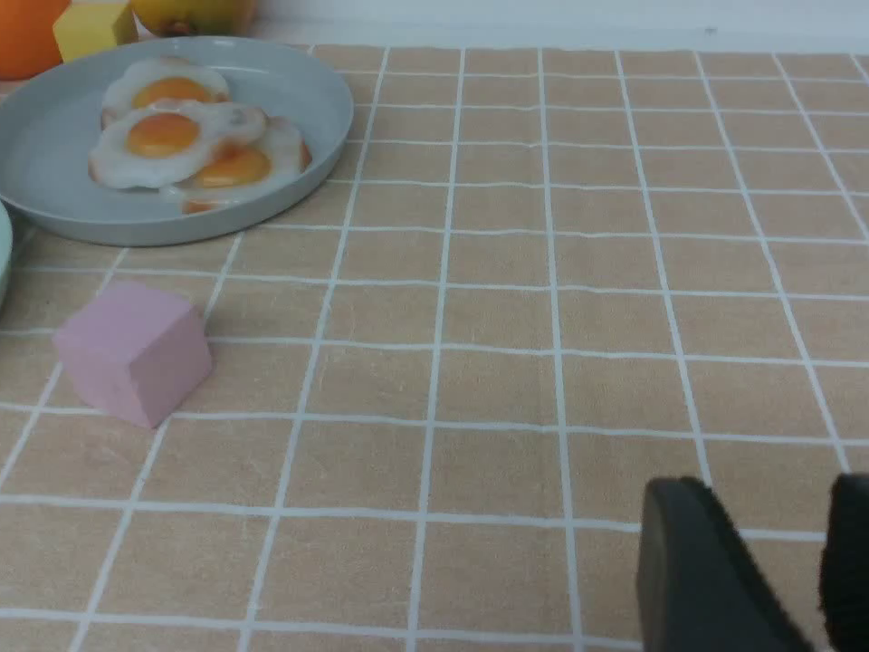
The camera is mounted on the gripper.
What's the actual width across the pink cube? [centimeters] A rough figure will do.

5 cm

